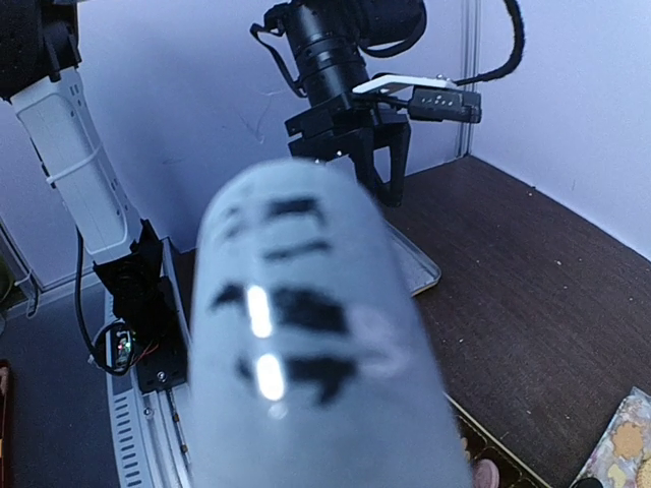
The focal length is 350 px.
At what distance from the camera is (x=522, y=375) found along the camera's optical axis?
33.1 centimetres

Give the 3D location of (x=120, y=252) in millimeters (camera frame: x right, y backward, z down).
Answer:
(-212, -305, 11)

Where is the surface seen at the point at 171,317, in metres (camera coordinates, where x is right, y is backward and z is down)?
(-0.214, -0.423, 0.102)

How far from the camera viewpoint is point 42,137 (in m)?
0.219

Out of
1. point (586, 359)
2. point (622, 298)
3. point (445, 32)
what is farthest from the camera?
point (445, 32)

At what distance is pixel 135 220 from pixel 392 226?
15.05 inches

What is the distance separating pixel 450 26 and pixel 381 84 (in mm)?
576

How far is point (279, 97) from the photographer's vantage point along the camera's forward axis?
1.831 ft

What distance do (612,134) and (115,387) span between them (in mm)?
873

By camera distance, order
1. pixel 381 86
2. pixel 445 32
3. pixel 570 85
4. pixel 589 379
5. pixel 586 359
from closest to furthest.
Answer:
pixel 381 86, pixel 589 379, pixel 586 359, pixel 570 85, pixel 445 32

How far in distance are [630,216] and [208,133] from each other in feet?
2.562

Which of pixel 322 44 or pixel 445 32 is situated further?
pixel 445 32

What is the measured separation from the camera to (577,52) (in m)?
0.457

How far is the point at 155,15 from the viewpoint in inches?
15.45

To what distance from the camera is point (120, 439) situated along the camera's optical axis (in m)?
0.290

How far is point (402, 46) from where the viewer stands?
0.286 meters

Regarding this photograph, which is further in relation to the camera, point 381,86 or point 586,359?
point 586,359

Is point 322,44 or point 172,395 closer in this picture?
point 322,44

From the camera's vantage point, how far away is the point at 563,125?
55.4cm

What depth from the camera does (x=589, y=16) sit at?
1.311 feet

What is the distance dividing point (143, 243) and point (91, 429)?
236 millimetres

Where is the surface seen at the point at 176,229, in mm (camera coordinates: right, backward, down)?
(-281, -588, -23)

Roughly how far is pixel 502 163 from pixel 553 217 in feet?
0.732
